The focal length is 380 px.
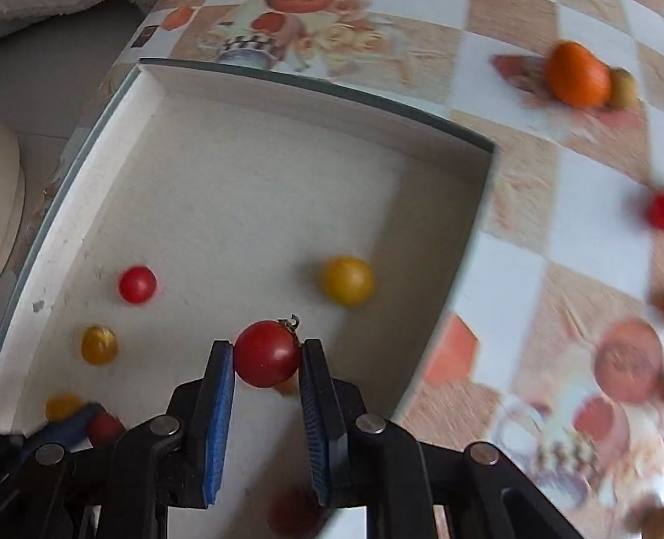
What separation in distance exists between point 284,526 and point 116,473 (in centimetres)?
10.8

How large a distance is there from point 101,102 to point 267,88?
0.515ft

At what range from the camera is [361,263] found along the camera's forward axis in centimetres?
15.4

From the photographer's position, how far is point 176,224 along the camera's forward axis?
191 mm

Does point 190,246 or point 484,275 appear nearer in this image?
point 484,275

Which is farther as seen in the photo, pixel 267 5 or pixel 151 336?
pixel 267 5

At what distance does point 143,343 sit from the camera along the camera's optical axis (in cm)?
17.8

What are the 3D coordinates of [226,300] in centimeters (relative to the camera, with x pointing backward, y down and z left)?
(-17.6, 1.5, 5.0)

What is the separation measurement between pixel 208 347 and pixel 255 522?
0.091 m

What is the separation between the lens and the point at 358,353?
0.162 meters

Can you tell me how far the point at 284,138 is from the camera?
19.1 cm

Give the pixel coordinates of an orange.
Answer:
(577,74)

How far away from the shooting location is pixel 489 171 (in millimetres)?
138

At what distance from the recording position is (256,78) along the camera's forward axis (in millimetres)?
170

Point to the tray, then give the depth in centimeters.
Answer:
(317, 86), 16.1 centimeters

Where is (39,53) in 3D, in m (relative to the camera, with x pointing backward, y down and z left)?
(-1.166, -1.031, 1.321)

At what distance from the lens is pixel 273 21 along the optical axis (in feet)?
0.710

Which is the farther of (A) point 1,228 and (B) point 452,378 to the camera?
(A) point 1,228

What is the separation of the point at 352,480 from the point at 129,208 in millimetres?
195
